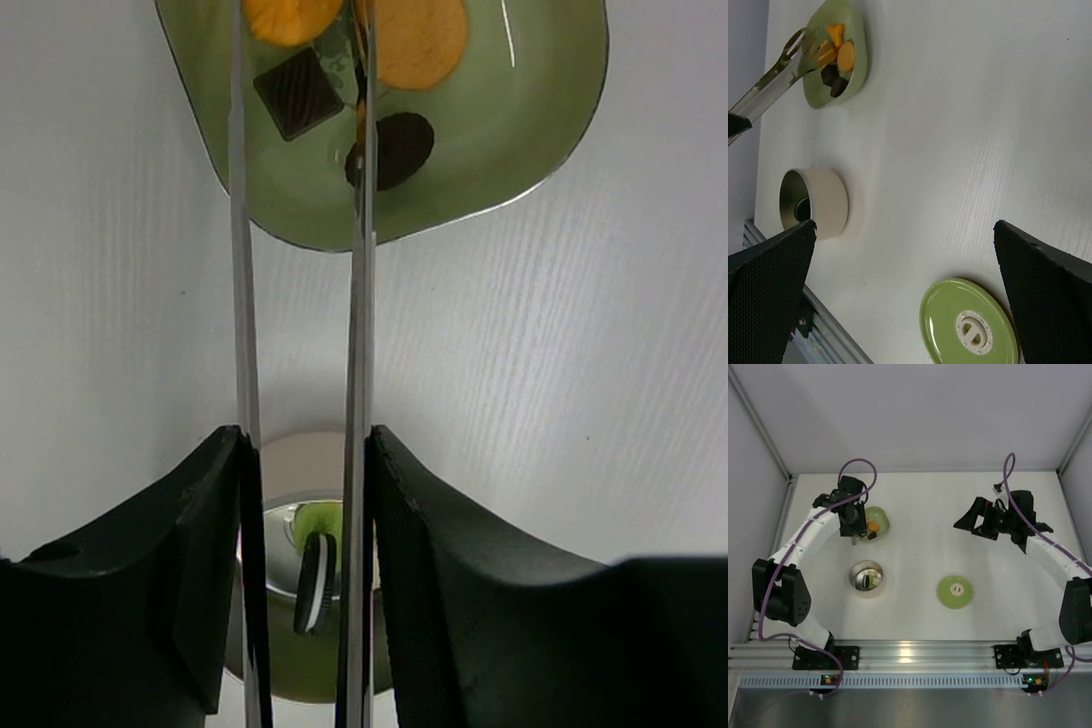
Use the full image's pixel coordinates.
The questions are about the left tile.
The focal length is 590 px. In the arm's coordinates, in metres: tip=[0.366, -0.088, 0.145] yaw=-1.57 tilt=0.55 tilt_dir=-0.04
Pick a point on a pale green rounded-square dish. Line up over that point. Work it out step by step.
Pale green rounded-square dish: at (518, 122)
Spot straight below the gripper: (299, 316)
Error right in the image ≈ 0.086 m
Error up in the image ≈ 0.081 m
Image right, in the arm's axes = (cos(yaw), sin(yaw)) = (cos(-1.57), sin(-1.57)) = (0.001, -1.000)
Image up, in the arm's axes = (-sin(yaw), cos(yaw)) = (1.000, 0.001)
Move = error right × image right + error up × image up = 0.086 × (0.001, -1.000) + 0.081 × (1.000, 0.001) = (0.081, -0.086) m
Target = tip + move = (0.366, -0.088) + (0.081, -0.086) = (0.447, -0.174) m
Distance to move = √(0.081² + (-0.086)²) = 0.118 m
Already lined up (within 0.02 m)? 0.118 ≥ 0.02, so no
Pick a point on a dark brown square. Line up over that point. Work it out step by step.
Dark brown square: at (298, 93)
Spot straight below the gripper: (299, 316)
Error right in the image ≈ 0.000 m
Error up in the image ≈ 0.093 m
Image right, in the arm's axes = (cos(yaw), sin(yaw)) = (cos(-1.57), sin(-1.57)) = (0.001, -1.000)
Image up, in the arm's axes = (-sin(yaw), cos(yaw)) = (1.000, 0.001)
Move = error right × image right + error up × image up = 0.000 × (0.001, -1.000) + 0.093 × (1.000, 0.001) = (0.093, 0.000) m
Target = tip + move = (0.366, -0.088) + (0.093, 0.000) = (0.459, -0.088) m
Distance to move = √(0.093² + 0.000²) = 0.093 m
Already lined up (within 0.02 m)? 0.093 ≥ 0.02, so no
